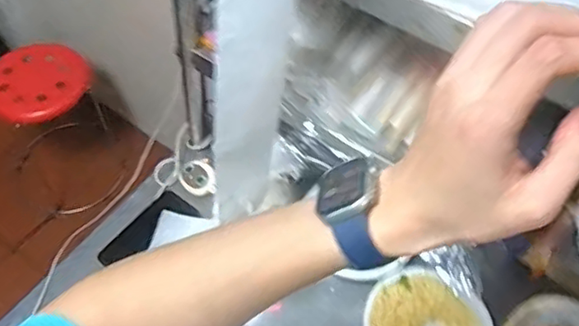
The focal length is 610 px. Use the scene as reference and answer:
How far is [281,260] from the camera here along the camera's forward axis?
369 mm

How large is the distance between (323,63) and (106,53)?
4.858 ft

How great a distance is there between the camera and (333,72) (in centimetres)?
77.7

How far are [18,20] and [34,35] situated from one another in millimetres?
83

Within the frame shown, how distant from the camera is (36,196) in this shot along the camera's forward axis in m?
1.875

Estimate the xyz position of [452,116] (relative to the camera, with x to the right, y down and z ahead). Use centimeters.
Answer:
(7.9, -2.3, 29.6)

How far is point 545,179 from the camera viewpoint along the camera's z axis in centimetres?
29.6

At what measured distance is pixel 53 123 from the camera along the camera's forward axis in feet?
6.315

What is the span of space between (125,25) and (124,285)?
179.2cm

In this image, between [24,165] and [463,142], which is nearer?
[463,142]

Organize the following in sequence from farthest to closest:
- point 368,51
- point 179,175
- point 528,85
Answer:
point 179,175 → point 368,51 → point 528,85

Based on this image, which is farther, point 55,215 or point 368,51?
point 55,215

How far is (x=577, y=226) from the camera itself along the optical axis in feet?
2.163

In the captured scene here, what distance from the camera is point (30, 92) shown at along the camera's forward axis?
159.4 centimetres

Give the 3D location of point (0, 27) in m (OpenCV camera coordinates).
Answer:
(-0.994, -0.465, 2.062)

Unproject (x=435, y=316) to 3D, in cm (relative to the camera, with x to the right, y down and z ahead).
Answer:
(20.9, 21.9, 89.5)

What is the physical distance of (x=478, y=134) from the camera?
0.927ft

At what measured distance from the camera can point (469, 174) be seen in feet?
0.975

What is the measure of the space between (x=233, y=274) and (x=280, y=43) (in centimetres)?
33.1

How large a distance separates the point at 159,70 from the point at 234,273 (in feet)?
5.897

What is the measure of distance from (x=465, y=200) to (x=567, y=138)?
0.186 ft

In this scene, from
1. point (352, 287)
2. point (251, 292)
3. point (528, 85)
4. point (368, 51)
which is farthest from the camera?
point (352, 287)

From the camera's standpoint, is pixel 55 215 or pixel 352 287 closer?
pixel 352 287
